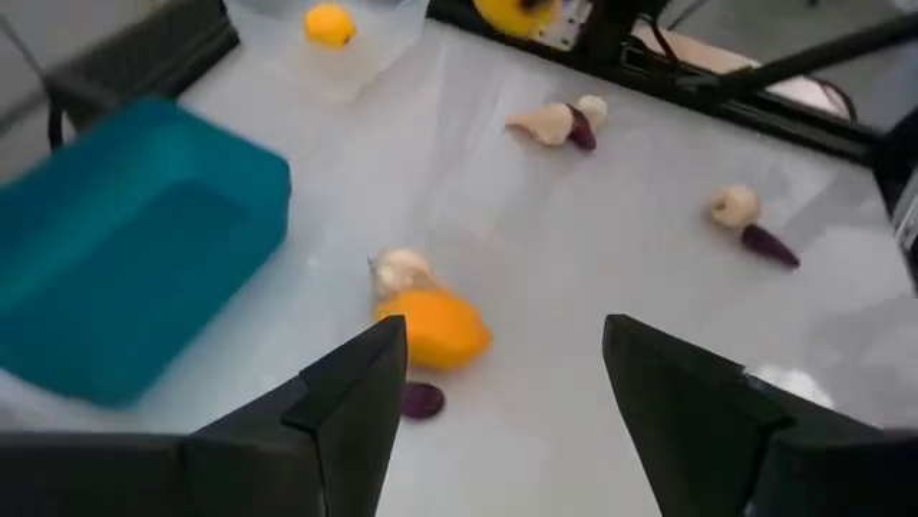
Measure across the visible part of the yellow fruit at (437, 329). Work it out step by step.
True size ≈ 5.9 cm
Edges: (408, 291), (464, 364)
Size in pixels = √((464 − 408)² + (364 − 291)²) = 92 px
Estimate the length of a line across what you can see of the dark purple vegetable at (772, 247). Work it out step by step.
True size ≈ 5.9 cm
Edges: (743, 231), (800, 264)
Size in pixels = √((800 − 743)² + (264 − 231)²) = 66 px
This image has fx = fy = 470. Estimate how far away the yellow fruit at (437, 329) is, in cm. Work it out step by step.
Distance from the camera = focal length × true size / size in pixels = 470 × 5.9 / 92 = 30.1 cm
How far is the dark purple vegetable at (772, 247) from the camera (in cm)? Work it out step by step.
Distance from the camera = focal length × true size / size in pixels = 470 × 5.9 / 66 = 42.0 cm
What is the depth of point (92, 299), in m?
0.31
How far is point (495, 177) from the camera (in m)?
0.44
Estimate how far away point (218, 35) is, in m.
0.46
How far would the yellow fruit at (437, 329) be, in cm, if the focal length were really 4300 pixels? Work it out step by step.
Distance from the camera = focal length × true size / size in pixels = 4300 × 5.9 / 92 = 275.8 cm
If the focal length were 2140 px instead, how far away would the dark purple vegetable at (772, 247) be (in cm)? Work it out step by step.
Distance from the camera = focal length × true size / size in pixels = 2140 × 5.9 / 66 = 191.3 cm
